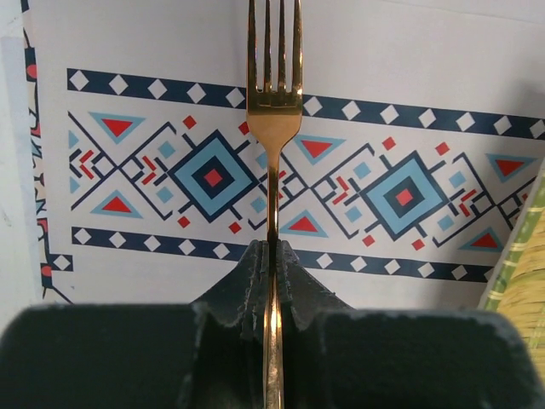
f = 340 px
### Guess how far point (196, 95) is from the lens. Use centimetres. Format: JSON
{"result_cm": 15.7}

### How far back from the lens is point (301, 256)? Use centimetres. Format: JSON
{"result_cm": 17.8}

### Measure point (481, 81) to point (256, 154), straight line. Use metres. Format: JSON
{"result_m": 0.111}

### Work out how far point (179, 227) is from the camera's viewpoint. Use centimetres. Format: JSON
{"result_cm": 17.4}

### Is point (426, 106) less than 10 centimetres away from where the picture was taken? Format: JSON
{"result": false}

